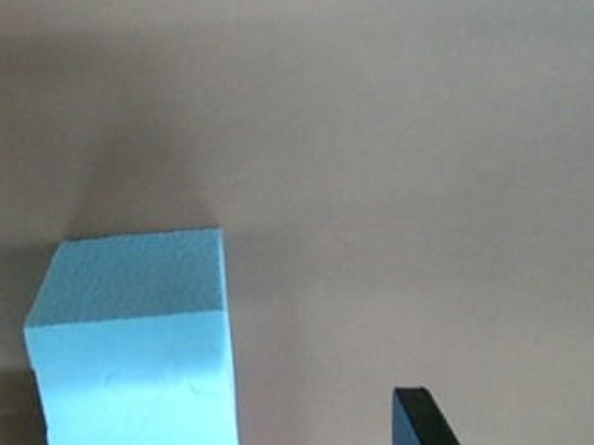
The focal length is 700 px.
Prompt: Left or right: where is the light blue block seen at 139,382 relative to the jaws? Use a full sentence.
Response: Relative to my fingers, the light blue block seen at 139,382 is on my left.

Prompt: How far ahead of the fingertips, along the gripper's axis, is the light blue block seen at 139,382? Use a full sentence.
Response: The forward distance from the fingertips along the gripper's axis to the light blue block seen at 139,382 is 4.1 cm.

